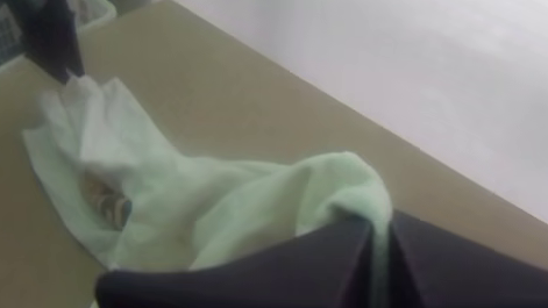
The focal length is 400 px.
measured depth of point (543,238) (cm) ... 39.3
point (356,100)/point (57,240) farther from lens ... point (356,100)
sensor-to-point (361,79) distance (cm) ... 69.5
